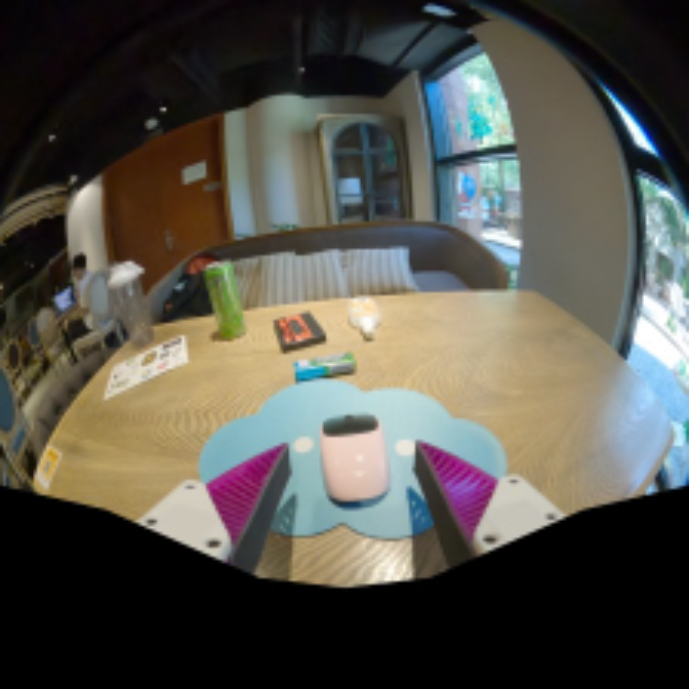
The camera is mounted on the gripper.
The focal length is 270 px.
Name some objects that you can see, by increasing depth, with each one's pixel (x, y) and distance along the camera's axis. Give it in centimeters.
- pink and black device: [352, 447], 21.5 cm
- blue cloud-shaped placemat: [293, 416], 30.4 cm
- green can: [219, 278], 44.8 cm
- clear plastic cup: [124, 284], 44.9 cm
- black red cassette tape: [299, 330], 47.5 cm
- striped cushion: [281, 281], 123.8 cm
- striped cushion: [386, 269], 124.6 cm
- striped cushion: [321, 272], 126.7 cm
- striped cushion: [247, 272], 136.1 cm
- brown sofa: [441, 256], 139.7 cm
- brown wooden door: [155, 219], 235.5 cm

